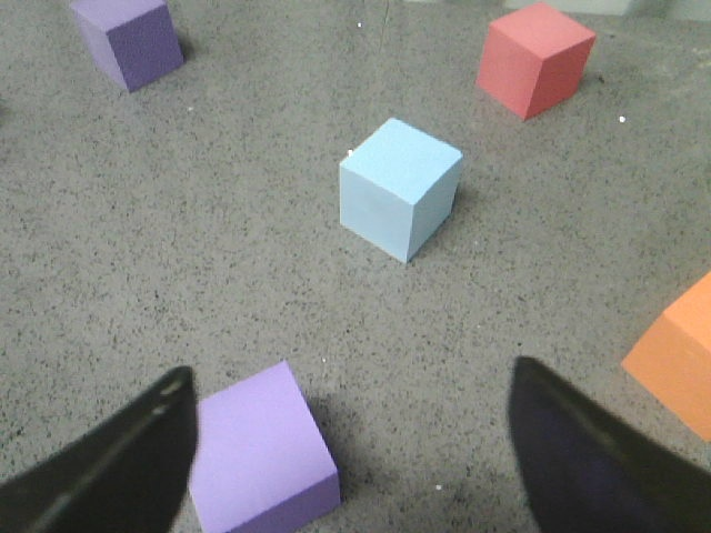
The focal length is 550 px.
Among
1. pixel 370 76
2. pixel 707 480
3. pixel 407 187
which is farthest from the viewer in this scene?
pixel 370 76

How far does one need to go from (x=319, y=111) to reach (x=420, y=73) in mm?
107

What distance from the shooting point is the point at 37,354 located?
34.2 cm

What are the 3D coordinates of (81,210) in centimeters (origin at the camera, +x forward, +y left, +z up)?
(41.0, 20.1, 3.2)

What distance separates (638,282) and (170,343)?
0.31m

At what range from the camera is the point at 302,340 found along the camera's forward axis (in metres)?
0.35

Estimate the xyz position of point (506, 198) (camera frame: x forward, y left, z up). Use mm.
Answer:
(419, -118, 43)

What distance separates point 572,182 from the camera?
42.9 centimetres

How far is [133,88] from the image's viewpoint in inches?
19.36

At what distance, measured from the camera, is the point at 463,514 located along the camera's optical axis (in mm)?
288

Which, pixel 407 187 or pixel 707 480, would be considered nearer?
pixel 707 480

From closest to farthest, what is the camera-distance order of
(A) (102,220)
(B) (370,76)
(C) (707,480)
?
(C) (707,480) < (A) (102,220) < (B) (370,76)

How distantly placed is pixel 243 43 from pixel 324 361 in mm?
350

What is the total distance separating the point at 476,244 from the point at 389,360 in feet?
0.37

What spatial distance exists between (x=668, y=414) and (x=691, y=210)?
17.1 cm

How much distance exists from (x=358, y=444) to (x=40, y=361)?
0.660 feet

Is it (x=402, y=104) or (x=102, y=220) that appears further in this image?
(x=402, y=104)

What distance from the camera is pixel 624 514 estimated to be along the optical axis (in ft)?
0.24

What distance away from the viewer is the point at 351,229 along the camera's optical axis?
0.40m

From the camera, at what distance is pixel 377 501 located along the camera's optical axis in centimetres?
29.1

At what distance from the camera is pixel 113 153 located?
44.6 centimetres

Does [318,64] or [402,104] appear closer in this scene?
[402,104]

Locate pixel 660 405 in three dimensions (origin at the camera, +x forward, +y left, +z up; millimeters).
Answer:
(323, -180, -89)
